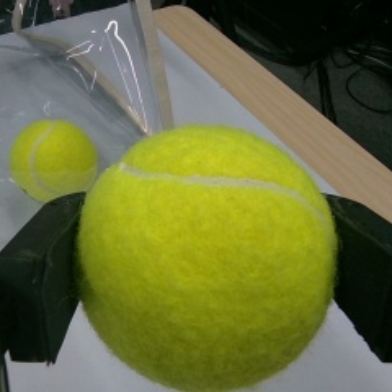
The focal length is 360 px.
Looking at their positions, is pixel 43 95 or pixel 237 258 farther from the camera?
pixel 43 95

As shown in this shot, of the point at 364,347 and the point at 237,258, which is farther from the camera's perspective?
the point at 364,347

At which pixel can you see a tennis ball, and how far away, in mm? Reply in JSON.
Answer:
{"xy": [205, 252], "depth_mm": 69}

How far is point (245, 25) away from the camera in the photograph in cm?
163.5

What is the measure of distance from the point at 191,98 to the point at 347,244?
332mm

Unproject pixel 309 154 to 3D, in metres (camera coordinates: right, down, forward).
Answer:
(0.123, -0.046, 0.398)

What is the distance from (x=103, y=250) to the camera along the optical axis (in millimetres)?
75

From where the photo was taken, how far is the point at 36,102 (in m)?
0.354

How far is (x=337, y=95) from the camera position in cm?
150.5

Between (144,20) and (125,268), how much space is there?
27.2 cm

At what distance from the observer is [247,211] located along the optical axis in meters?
0.072

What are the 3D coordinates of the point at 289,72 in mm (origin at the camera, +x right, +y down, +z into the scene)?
(404, -534, 1566)

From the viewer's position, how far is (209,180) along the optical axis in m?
0.074

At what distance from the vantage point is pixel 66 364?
22.7 centimetres

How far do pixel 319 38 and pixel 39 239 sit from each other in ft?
5.702

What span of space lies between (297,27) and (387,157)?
652mm

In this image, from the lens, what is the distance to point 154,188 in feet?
0.245
